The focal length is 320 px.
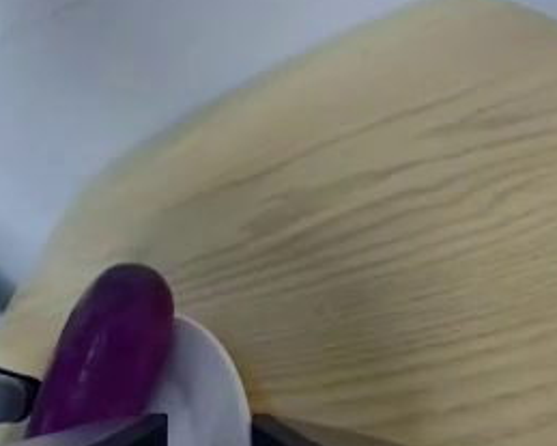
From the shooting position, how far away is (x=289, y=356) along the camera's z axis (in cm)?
13.1

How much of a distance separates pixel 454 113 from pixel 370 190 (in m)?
0.074

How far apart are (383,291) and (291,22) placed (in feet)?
1.073

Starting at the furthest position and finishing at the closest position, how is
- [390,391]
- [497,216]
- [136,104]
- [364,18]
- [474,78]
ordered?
[136,104], [364,18], [474,78], [497,216], [390,391]

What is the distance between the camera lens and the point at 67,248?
1.061ft

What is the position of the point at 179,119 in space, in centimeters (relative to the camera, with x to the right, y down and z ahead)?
(-12.8, -14.2, 41.6)

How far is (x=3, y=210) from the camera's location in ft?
1.626

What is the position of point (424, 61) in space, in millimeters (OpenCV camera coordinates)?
(114, -122, 238)

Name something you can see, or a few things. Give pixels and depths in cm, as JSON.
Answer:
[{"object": "eggplant", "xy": [100, 347], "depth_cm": 11.2}]

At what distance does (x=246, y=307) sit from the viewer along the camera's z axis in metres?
0.159

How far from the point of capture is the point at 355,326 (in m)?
0.128

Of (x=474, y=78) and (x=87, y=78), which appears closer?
(x=474, y=78)

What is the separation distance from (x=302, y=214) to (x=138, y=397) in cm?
12.8

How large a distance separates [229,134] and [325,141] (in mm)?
117

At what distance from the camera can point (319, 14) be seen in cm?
33.8

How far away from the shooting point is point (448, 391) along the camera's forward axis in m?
0.098

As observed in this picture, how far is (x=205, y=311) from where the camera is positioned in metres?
0.169

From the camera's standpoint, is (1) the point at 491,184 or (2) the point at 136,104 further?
(2) the point at 136,104
